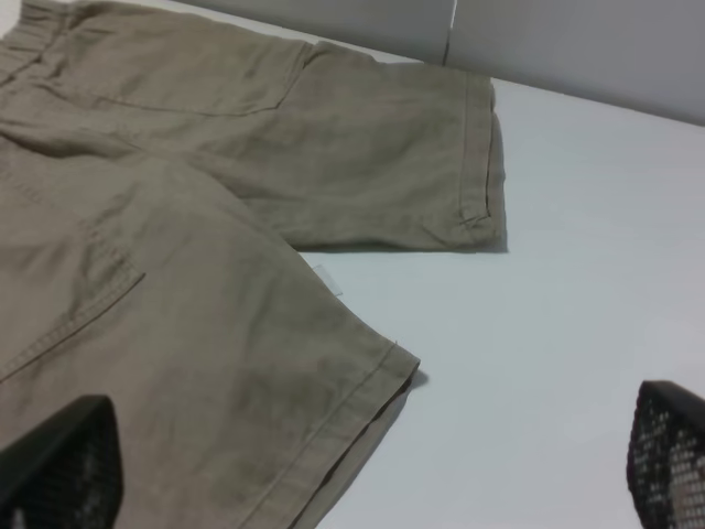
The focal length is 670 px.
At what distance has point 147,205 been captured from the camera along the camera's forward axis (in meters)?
0.508

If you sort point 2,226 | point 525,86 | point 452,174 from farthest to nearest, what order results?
point 525,86 > point 452,174 > point 2,226

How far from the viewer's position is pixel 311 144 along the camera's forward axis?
22.68 inches

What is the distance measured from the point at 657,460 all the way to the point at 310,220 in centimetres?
42.3

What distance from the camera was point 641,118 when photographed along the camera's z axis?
2.121ft

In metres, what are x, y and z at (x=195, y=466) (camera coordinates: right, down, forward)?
(-0.090, 0.114, 0.383)

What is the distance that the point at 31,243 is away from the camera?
47.9 cm

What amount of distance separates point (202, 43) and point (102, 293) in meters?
0.311

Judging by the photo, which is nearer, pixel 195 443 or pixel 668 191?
pixel 195 443

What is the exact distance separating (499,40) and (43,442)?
63.1cm

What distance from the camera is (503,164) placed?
0.585m

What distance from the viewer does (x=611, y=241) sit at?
53.4 cm

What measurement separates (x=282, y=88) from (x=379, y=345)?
0.290 metres

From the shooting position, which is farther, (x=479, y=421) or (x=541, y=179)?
(x=541, y=179)

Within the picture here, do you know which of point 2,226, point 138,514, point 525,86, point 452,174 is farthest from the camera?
point 525,86

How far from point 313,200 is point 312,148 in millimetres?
62

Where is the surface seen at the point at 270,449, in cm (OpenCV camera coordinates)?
(-4.9, 10.7, 39.4)

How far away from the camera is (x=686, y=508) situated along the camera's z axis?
0.101 meters

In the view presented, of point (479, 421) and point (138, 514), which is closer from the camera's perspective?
point (138, 514)

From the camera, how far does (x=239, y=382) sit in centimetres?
41.8

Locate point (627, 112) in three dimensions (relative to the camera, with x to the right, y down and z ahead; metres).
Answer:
(0.262, -0.146, 0.650)

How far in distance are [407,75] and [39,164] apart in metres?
0.339

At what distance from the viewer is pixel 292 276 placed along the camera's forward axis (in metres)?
0.474
